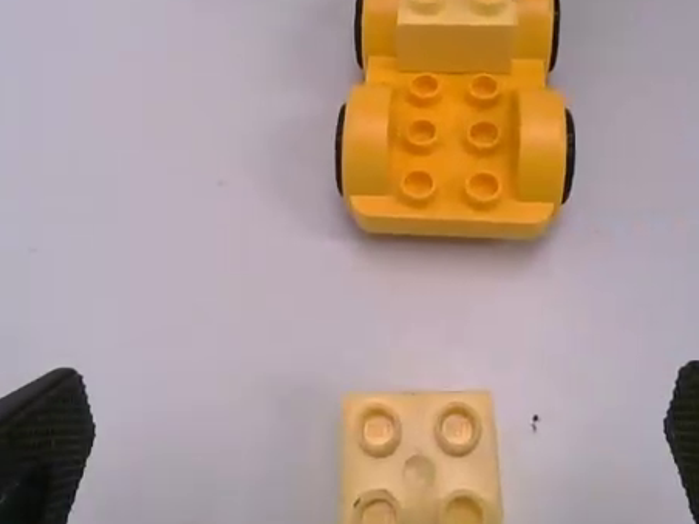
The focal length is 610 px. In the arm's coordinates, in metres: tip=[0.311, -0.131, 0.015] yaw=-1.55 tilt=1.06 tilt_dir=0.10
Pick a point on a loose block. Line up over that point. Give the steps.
Loose block: pixel (421, 467)
Going straight down, the gripper lands at: (404, 441)
Gap right in the image: about 0.003 m
Gap up in the image: about -0.005 m
Image right, in the arm's axes = (cos(yaw), sin(yaw)) = (cos(-1.55), sin(-1.55)) = (0.021, -1.000)
Image up, in the arm's axes = (-sin(yaw), cos(yaw)) = (1.000, 0.021)
Move = gap right * image right + gap up * image up = 0.003 * (0.021, -1.000) + (-0.005) * (1.000, 0.021) = (-0.005, -0.003) m
Goal = tip + move = (0.311, -0.131) + (-0.005, -0.003) = (0.306, -0.134) m
Distance to move = sqrt((-0.005)^2 + (-0.003)^2) = 0.006 m
Lined up already (within 0.02 m)? 0.006 < 0.02, so yes
